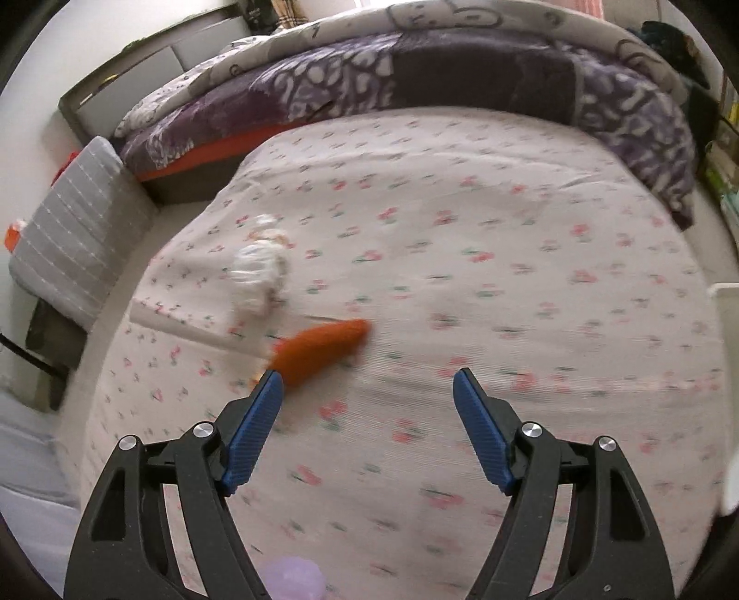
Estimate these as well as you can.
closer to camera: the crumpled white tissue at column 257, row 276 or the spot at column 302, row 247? The crumpled white tissue at column 257, row 276
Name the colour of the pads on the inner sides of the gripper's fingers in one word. Blue
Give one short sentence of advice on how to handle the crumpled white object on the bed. Close the fingers on it gently, as it looks light and easily crushed.
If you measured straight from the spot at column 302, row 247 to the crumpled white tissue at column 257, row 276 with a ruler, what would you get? 2.1 in
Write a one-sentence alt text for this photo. A two-fingered gripper reaches over a bed with a patterned sheet and a few small objects on it.
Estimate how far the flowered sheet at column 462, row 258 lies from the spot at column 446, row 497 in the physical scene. 5.8 in
